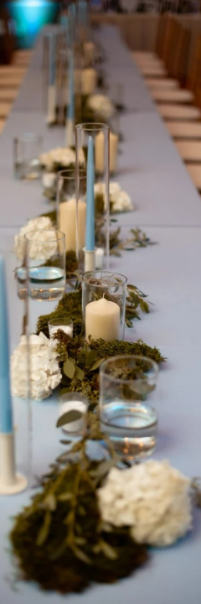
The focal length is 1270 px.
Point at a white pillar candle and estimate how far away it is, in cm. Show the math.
Location: (72, 223)
Opposite edges: (72, 197), (74, 251)
Apparent size = sqrt((74 - 72)**2 + (251 - 197)**2) = 54 px
Real size ~ 12.7 cm
Distance = focal length * real size / apparent size = 1270 * 12.7 / 54 = 298.7 cm
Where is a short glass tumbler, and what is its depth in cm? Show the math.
Location: (129, 404)
Opposite edges: (126, 355), (133, 460)
Apparent size = sqrt((133 - 126)**2 + (460 - 355)**2) = 105 px
Real size ~ 17.1 cm
Distance = focal length * real size / apparent size = 1270 * 17.1 / 105 = 206.8 cm
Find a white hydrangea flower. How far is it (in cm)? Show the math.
Location: (148, 502)
Opposite edges: (104, 485), (191, 518)
Apparent size = sqrt((191 - 104)**2 + (518 - 485)**2) = 93 px
Real size ~ 13.6 cm
Distance = focal length * real size / apparent size = 1270 * 13.6 / 93 = 185.7 cm
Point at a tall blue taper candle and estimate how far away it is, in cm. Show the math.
Location: (90, 198)
Opposite edges: (90, 136), (90, 251)
Apparent size = 251 - 136 = 115 px
Real size ~ 23.9 cm
Distance = focal length * real size / apparent size = 1270 * 23.9 / 115 = 263.9 cm
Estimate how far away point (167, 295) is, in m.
2.804
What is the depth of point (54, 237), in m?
2.804
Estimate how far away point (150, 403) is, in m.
2.050
